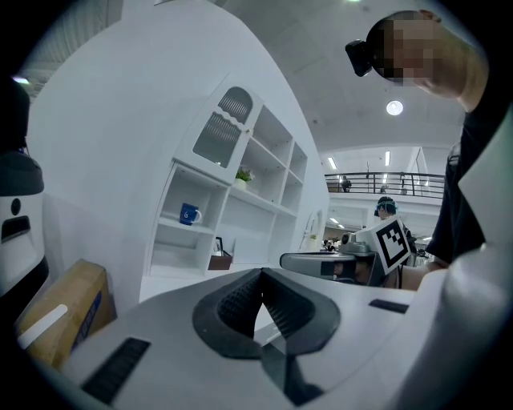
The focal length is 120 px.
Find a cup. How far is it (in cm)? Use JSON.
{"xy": [188, 212], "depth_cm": 49.5}
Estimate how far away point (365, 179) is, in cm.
370.7
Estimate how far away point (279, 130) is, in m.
0.911
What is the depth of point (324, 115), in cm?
379.4
